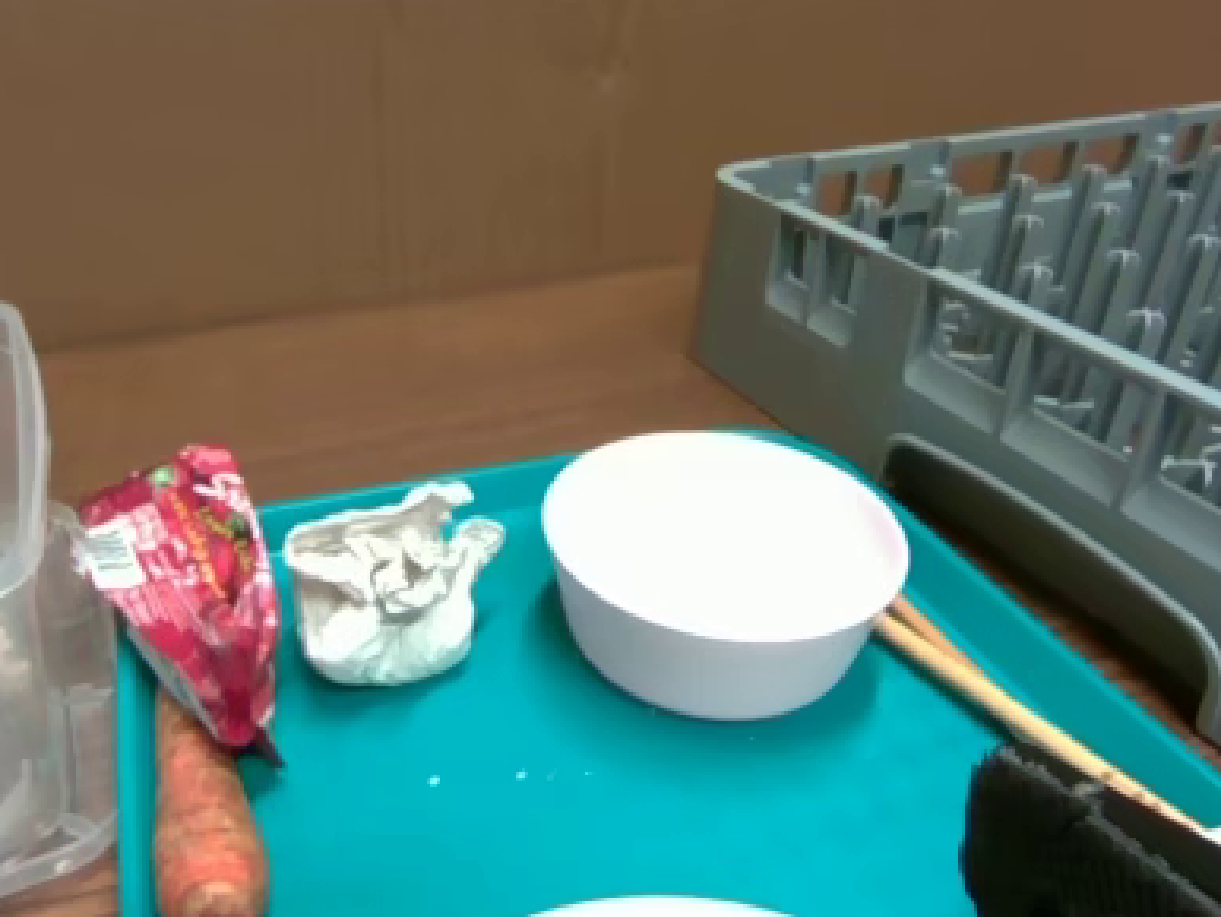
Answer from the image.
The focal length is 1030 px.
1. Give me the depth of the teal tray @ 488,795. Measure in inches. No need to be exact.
12
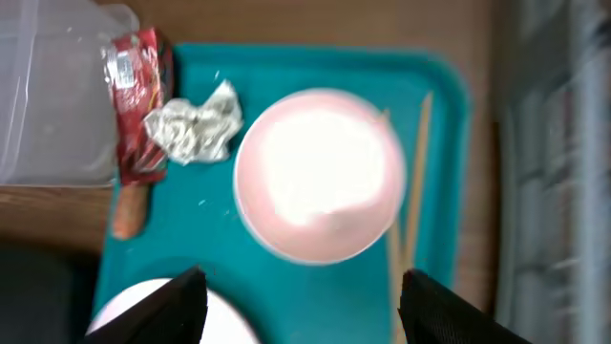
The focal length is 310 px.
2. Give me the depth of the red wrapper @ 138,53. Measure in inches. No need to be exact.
11
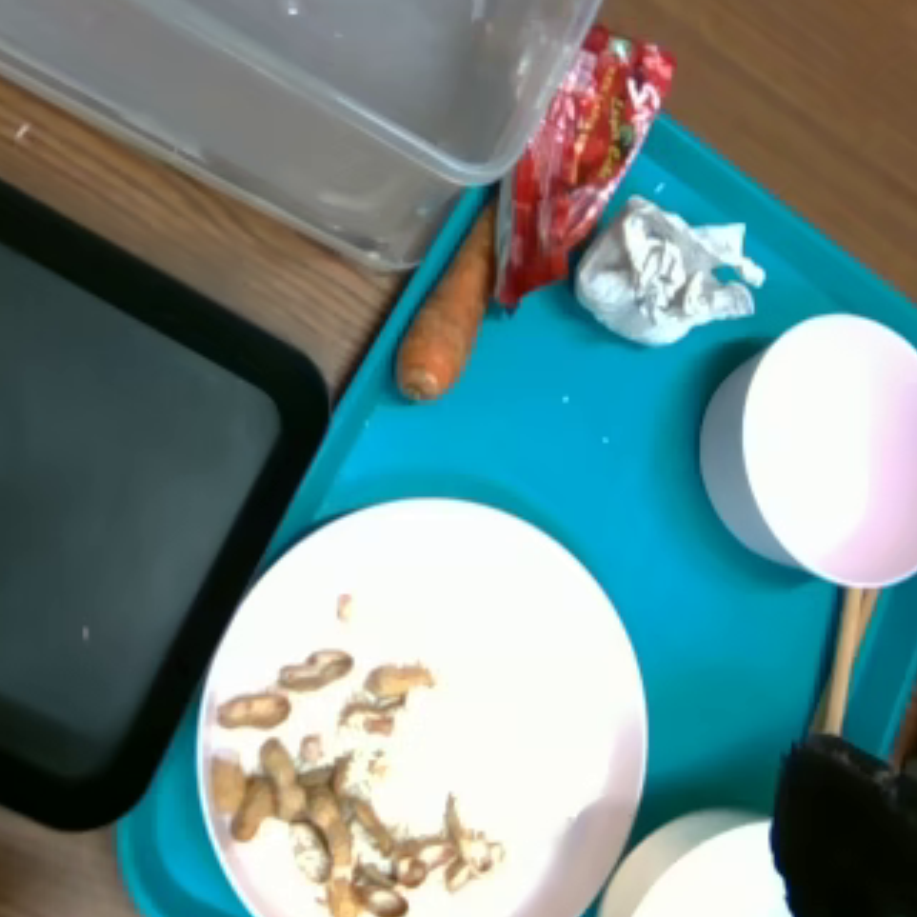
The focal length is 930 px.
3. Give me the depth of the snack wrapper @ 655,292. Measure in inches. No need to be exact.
15
